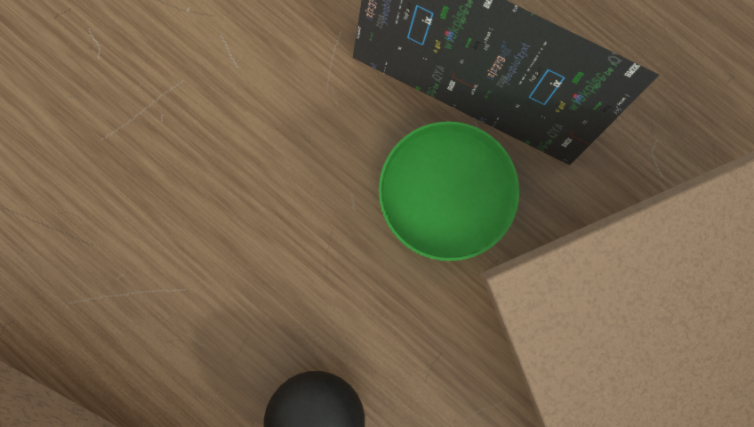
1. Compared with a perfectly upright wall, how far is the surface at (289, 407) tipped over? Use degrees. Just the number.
53
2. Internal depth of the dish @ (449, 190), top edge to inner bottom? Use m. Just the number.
0.009
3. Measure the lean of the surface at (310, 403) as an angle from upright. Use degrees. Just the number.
56
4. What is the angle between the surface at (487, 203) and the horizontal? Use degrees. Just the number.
0
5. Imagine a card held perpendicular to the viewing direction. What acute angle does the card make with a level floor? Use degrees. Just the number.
6
